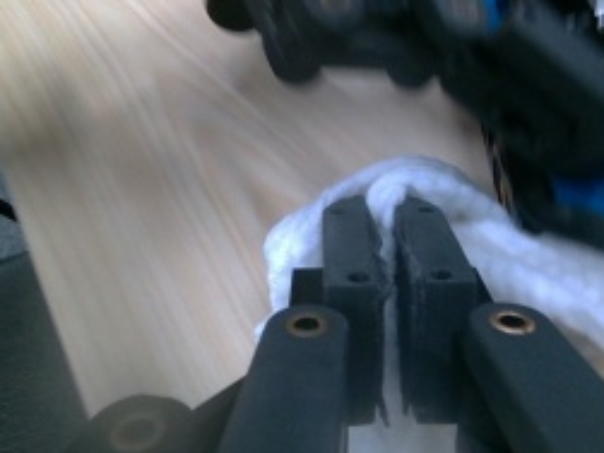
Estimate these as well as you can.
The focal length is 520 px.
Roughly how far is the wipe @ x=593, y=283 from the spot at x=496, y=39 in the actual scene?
about 4.5 centimetres
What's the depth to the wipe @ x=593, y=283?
about 8.9 centimetres
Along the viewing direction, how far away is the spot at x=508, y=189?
about 9.9 centimetres
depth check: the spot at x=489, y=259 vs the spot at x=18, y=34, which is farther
the spot at x=18, y=34
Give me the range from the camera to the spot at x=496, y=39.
about 8.5 centimetres
